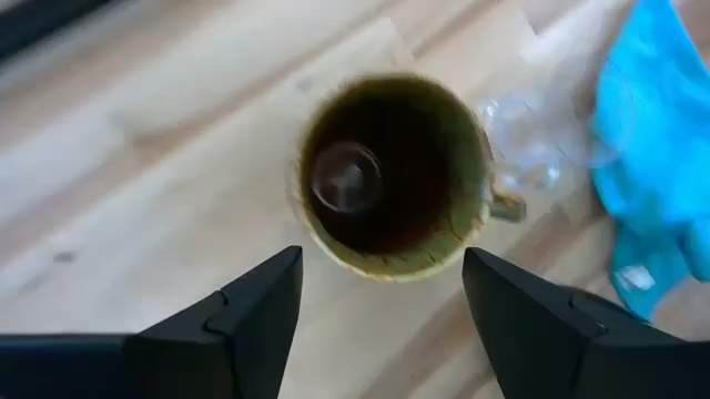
Operator: If the turquoise cloth seen at column 655, row 183 were knocked straight sideways toward the farther of the photo's left and right edges, which edge would it head for, right or left?
Robot: left
Operator: Which side of centre would the turquoise cloth seen at column 655, row 183 appear on in a copy of this photo wrongly mirrored left-to-right once, right or left?
Robot: left
